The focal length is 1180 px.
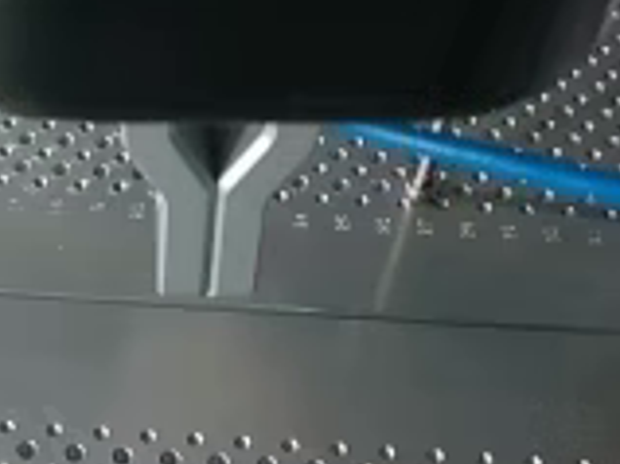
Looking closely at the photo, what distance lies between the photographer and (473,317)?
0.56m

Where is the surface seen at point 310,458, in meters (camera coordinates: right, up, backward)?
(0.000, -0.094, -0.501)

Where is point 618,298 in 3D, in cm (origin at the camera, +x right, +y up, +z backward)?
(14.0, -3.0, -58.0)

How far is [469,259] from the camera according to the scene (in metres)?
0.58

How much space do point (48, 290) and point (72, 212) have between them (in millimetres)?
49

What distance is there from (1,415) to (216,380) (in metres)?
0.09

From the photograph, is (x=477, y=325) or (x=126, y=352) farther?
(x=477, y=325)

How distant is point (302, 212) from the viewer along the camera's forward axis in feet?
1.93

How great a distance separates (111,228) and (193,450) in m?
0.12

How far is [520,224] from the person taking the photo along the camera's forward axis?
23.69 inches

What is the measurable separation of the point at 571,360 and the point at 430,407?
71mm

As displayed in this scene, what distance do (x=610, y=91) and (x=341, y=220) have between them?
0.592 feet

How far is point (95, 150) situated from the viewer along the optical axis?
1.955 ft

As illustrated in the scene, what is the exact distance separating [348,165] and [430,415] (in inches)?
5.72

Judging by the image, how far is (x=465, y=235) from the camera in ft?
1.94

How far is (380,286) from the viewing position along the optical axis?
565mm

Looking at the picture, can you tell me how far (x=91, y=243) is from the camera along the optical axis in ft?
1.82

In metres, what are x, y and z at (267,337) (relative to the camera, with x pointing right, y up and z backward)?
(-0.019, -0.047, -0.537)

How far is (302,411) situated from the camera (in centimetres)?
51.5

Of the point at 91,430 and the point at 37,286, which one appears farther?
the point at 37,286
